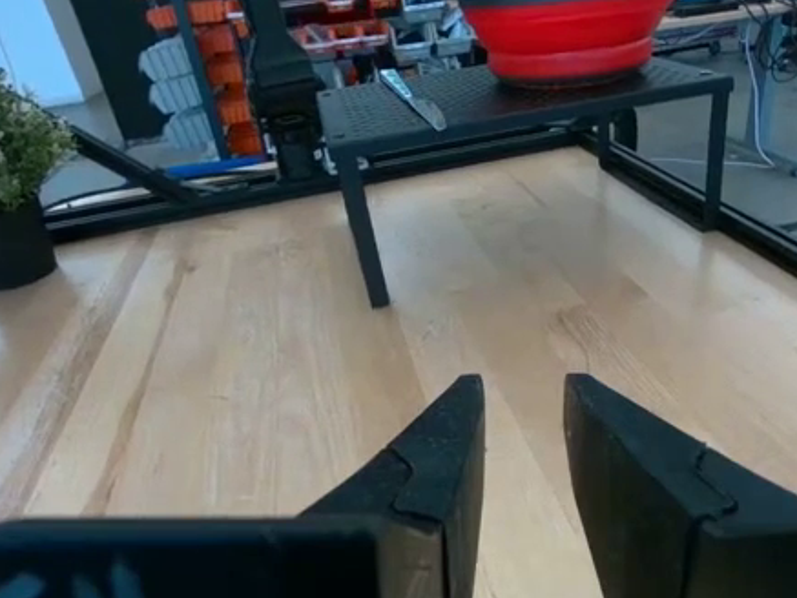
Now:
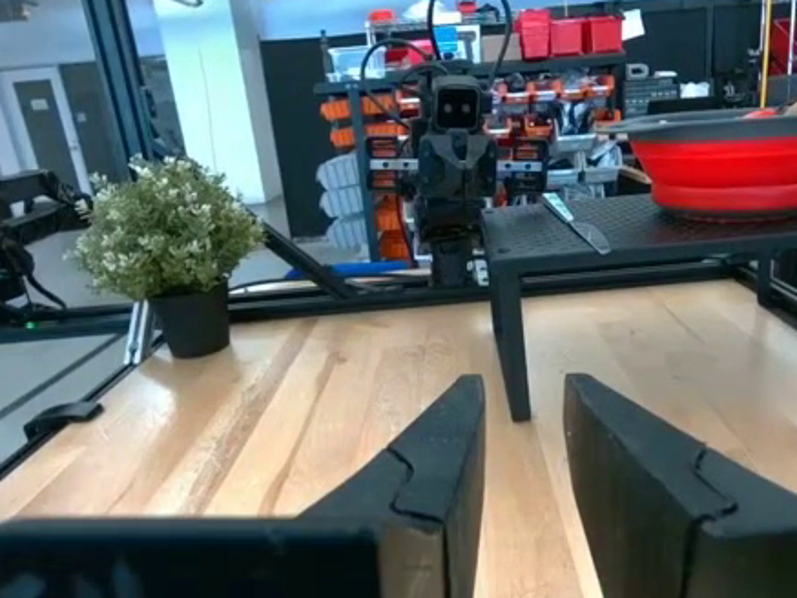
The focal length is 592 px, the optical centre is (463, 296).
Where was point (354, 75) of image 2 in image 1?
out of view
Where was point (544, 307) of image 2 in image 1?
[399, 190]
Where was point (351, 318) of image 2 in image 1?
[194, 223]
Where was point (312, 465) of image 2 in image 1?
[169, 380]
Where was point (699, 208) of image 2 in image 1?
[534, 76]
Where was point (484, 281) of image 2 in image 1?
[333, 170]
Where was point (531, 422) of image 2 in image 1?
[390, 306]
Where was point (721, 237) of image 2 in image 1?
[553, 105]
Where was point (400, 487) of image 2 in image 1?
on the gripper
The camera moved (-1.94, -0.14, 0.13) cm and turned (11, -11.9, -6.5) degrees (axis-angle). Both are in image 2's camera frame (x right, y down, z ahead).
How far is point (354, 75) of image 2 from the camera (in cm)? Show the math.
In image 1: out of view, so can't triangulate
Depth ≈ 270.5 cm
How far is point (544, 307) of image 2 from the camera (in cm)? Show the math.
In image 1: (399, 190)
Lens distortion: small
With the camera's turn undone = (399, 190) rotated by (-11, 11.9, 6.5) degrees = (528, 305)
Disparity in x = 528 - 544 = -16 px
Pixels from centre = 528 - 463 = 65 px
Depth = (focal length * move right - pixels from centre * move ahead) / disparity = (592 * (-1.94) - 65 * 0.13) / (-16) = (-1148.48 - 8.45) / (-16) = -1156.93 / (-16) = 72.3 cm
